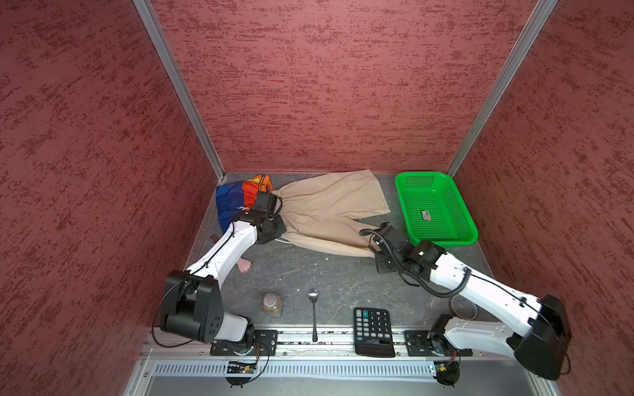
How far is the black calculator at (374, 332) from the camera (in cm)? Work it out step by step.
Edge pixels: (355, 332), (393, 332)
Physical span ≈ 11.9 cm
Span in the image = 393 − 355 = 38 px
Focal length ≈ 240 px
Depth = focal length × physical span ÷ span in the image = 240 × 11.9 ÷ 38 = 75.2 cm
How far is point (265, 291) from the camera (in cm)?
85.8
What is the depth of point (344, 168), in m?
1.25
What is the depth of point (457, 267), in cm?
51.0
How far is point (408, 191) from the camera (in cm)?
118.2
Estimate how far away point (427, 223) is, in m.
1.05
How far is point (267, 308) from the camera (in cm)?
73.7
